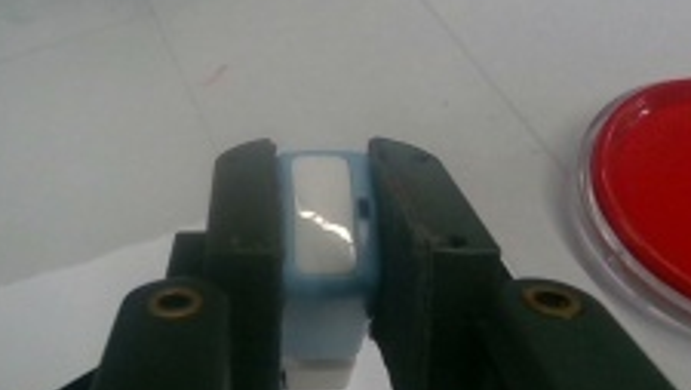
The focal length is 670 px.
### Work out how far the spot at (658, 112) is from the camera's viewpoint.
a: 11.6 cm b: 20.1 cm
b

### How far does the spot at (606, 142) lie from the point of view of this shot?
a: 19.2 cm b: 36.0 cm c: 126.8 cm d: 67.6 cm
a

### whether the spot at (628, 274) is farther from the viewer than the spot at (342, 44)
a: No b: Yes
a

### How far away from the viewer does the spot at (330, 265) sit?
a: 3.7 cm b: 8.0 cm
b

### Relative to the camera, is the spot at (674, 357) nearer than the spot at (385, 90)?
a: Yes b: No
a

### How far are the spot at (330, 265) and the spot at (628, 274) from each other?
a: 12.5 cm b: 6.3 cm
a

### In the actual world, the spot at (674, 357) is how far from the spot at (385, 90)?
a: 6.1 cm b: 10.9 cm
b

